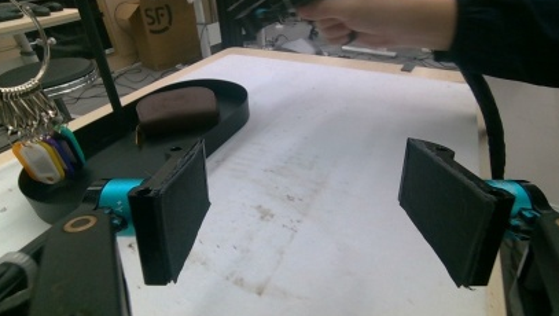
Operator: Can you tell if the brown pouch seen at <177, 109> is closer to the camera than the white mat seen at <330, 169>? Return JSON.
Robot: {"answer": false}
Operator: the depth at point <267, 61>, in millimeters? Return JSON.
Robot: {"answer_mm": 642}
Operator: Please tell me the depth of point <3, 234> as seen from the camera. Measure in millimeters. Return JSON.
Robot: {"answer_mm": 266}
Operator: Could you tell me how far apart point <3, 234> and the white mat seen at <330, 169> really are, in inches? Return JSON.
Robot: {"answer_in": 12.4}
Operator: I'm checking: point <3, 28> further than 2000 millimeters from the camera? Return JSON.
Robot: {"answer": false}
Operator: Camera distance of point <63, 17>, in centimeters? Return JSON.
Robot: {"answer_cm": 129.9}
